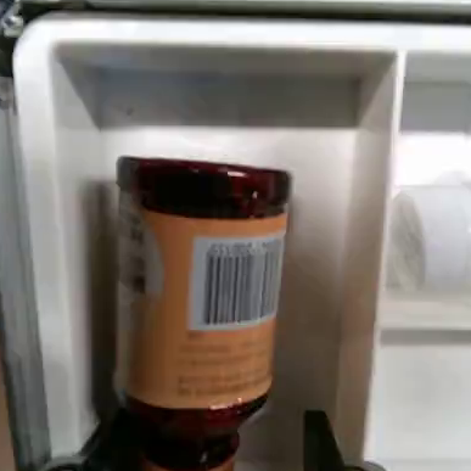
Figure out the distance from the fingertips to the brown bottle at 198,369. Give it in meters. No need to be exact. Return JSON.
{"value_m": 0.05}

